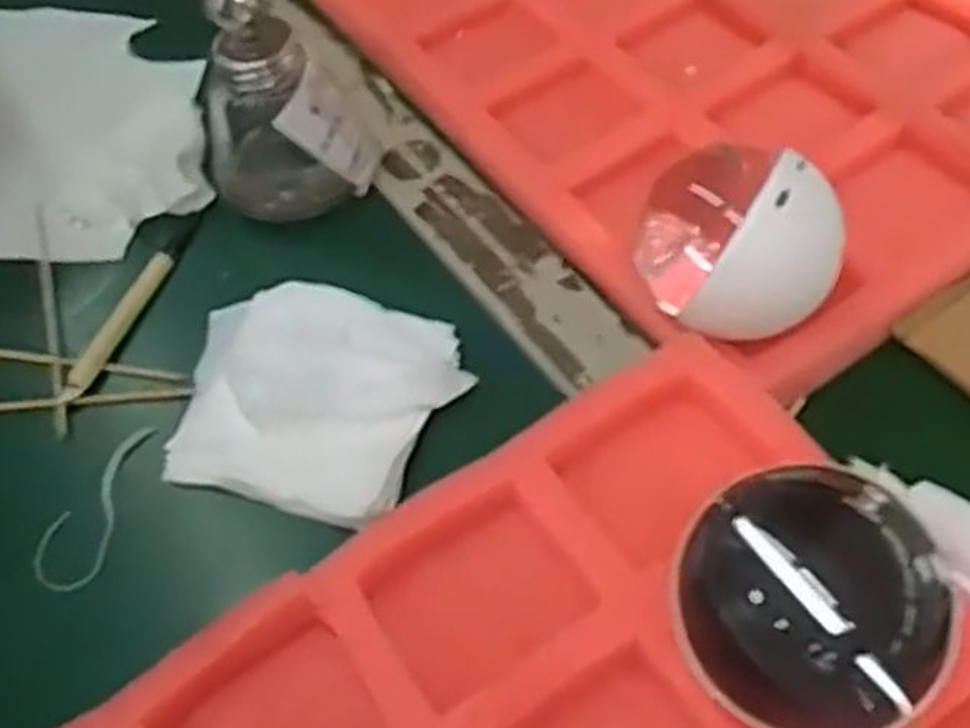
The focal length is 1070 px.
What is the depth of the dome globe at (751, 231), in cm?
41.2
